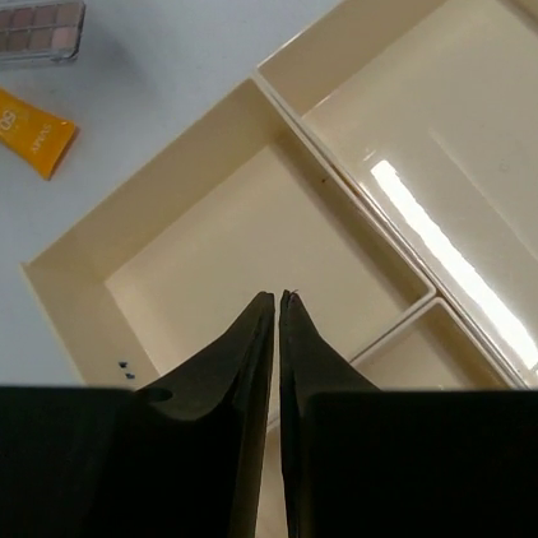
If you convert top-origin pixel y to y-up coordinates using y' = height - y, which has the larger y', the orange white-capped tube or the palette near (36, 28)? -> the palette
If this photo were rotated 180 degrees, which would then sit nearer the top edge, the orange white-capped tube or the palette? -> the orange white-capped tube
